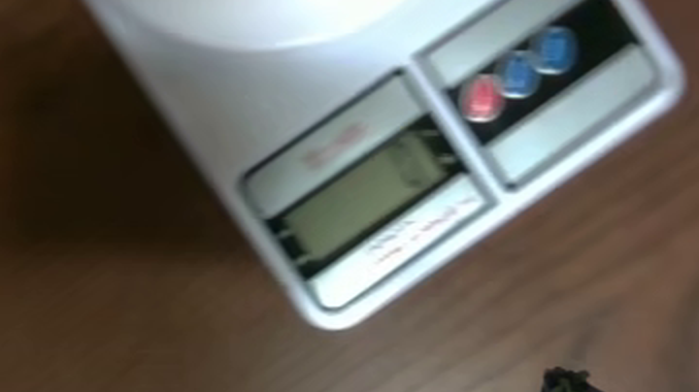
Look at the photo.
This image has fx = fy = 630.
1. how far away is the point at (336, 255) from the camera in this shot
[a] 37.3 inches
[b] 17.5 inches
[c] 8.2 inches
c
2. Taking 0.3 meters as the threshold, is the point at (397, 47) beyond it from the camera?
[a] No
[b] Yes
a
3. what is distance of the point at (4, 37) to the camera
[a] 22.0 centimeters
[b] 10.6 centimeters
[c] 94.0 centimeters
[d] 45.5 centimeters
a
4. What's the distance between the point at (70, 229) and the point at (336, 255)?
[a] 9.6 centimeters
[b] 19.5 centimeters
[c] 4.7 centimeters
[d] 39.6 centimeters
a
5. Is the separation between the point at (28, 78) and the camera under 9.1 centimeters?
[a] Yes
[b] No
b
